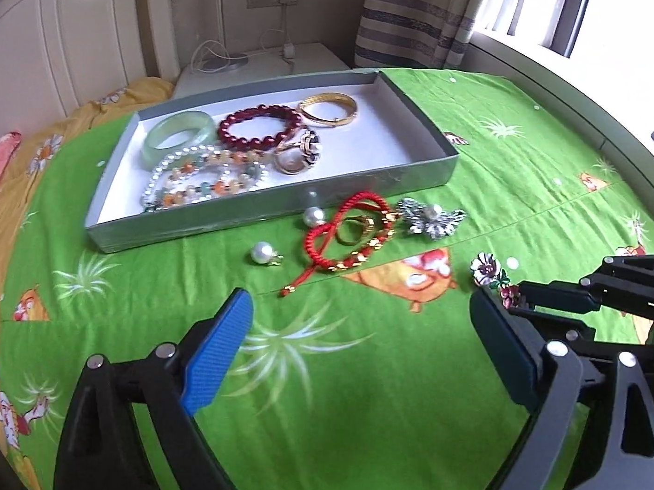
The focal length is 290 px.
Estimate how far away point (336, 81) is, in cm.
30.7
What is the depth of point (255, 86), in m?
0.28
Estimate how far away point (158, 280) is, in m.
0.15
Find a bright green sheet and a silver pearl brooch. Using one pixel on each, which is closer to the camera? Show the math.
Bright green sheet: pixel (384, 405), depth ≈ 12.5 cm
Silver pearl brooch: pixel (423, 218), depth ≈ 20.1 cm
Comparison: 12.5 < 20.1
Answer: bright green sheet
